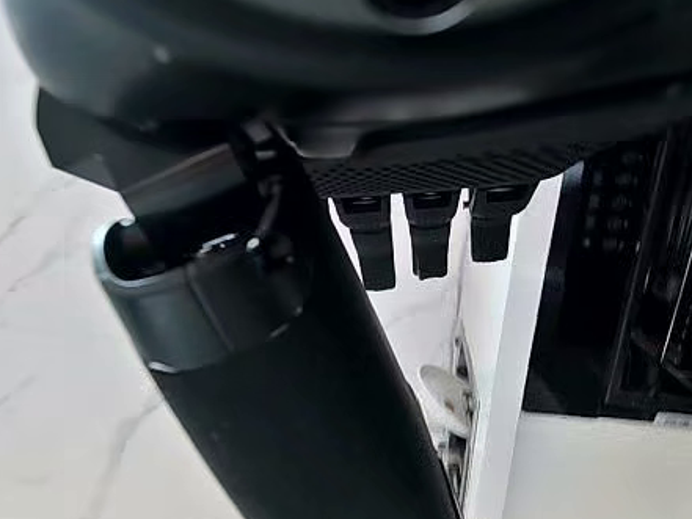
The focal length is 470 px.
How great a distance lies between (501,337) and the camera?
518mm

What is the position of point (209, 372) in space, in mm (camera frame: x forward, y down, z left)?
(61, 15, 18)

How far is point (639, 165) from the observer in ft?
1.636

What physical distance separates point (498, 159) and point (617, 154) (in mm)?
511

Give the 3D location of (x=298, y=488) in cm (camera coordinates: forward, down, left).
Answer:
(6.7, 3.4, 0.7)

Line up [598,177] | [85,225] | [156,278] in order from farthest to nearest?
[85,225] → [598,177] → [156,278]

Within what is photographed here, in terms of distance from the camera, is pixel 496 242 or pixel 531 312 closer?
pixel 496 242

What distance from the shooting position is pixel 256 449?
0.065 m

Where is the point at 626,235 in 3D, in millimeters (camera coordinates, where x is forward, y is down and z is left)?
(512, -25, -307)

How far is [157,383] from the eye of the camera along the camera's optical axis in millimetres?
65

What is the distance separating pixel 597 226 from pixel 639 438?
27.3 centimetres

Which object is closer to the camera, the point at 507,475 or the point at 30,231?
the point at 507,475

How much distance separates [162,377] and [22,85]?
1.208 m

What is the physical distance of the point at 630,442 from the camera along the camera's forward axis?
55.5cm

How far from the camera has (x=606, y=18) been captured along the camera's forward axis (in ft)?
0.155

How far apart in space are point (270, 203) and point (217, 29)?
0.063 ft

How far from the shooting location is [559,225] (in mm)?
516

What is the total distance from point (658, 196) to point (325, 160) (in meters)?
0.554

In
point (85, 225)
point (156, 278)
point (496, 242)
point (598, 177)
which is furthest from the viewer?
point (85, 225)

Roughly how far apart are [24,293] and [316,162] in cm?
128.0

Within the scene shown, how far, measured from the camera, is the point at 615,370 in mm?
538

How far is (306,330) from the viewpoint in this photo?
0.062 metres
